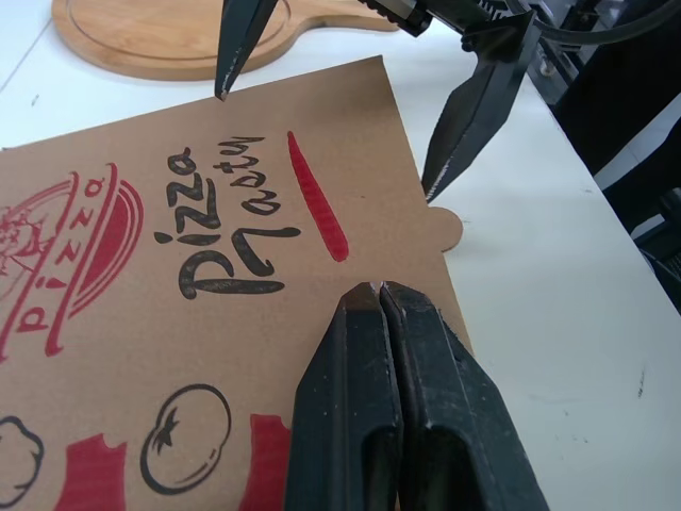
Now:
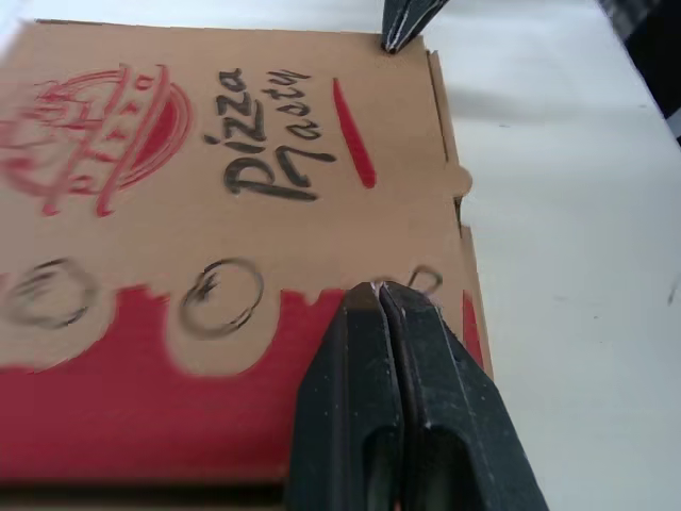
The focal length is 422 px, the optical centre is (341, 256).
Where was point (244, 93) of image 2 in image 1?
[194, 174]
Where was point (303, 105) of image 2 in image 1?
[258, 174]
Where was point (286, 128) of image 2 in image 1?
[242, 205]
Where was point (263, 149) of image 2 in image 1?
[219, 237]
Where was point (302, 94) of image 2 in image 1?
[256, 160]
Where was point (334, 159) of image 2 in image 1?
[298, 232]
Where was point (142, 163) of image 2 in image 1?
[93, 281]
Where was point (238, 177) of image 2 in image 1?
[194, 277]
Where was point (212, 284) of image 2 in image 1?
[174, 421]
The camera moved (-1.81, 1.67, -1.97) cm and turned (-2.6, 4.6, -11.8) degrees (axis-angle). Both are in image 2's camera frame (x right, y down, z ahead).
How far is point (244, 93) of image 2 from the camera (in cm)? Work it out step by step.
Same point in image 1: (194, 174)
Lens distortion: small
Corrected for the turn = (194, 174) rotated by (2.6, -4.6, 11.8) degrees = (176, 118)
Parallax in x = 176 - 244 = -68 px
Pixels from centre = 176 - 341 = -165 px
Depth = (focal length * move right - pixels from centre * move ahead) / parallax = (422 * (-1.81) - (-165) * (-1.97)) / (-68) = (-763.82 - 325.05) / (-68) = -1088.87 / (-68) = 16.0 cm
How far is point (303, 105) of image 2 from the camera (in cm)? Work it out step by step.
Same point in image 1: (258, 174)
Lens distortion: small
Corrected for the turn = (258, 174) rotated by (2.6, -4.6, 11.8) degrees = (243, 133)
Parallax in x = 243 - 303 = -60 px
Pixels from centre = 243 - 341 = -98 px
Depth = (focal length * move right - pixels from centre * move ahead) / parallax = (422 * (-1.81) - (-98) * (-1.97)) / (-60) = (-763.82 - 193.06) / (-60) = -956.88 / (-60) = 15.9 cm
